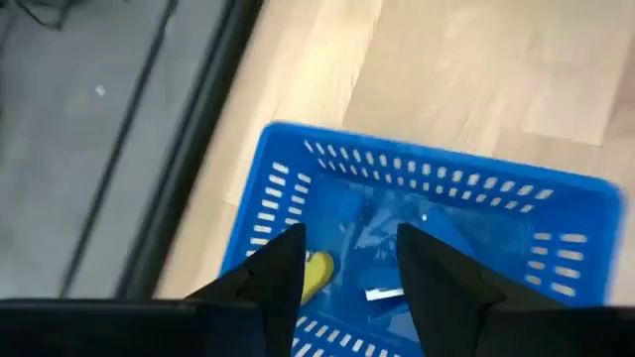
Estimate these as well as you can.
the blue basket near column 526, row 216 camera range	162 mm
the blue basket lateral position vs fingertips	94 mm to the right
